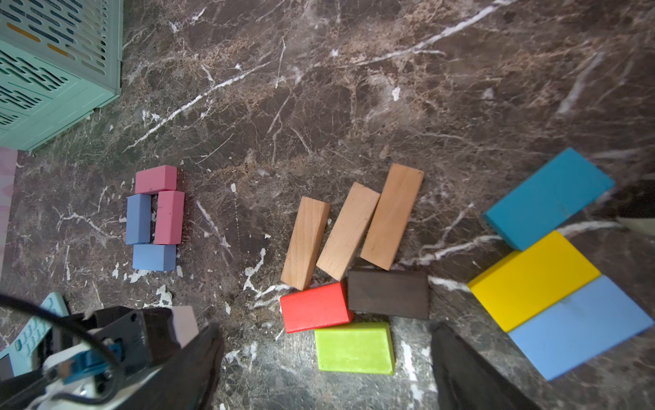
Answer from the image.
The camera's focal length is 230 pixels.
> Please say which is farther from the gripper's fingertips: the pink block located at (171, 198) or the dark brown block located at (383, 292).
the pink block
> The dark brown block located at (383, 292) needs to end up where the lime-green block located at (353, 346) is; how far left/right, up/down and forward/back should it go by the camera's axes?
left: 22 millimeters, down: 41 millimeters, forward: 4 millimeters
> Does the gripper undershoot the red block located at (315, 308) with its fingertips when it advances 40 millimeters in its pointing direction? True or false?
true
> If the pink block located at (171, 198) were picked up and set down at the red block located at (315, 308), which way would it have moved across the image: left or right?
right
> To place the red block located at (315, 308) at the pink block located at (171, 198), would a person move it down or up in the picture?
up
